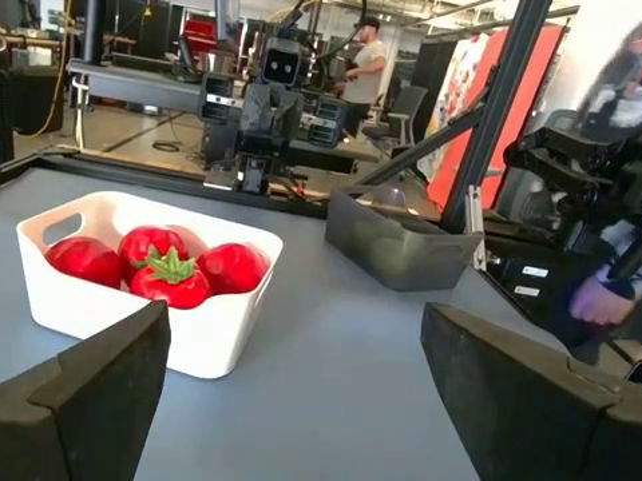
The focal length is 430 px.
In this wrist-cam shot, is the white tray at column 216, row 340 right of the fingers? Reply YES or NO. NO.
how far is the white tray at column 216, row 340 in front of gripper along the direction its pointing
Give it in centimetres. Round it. 17 centimetres.
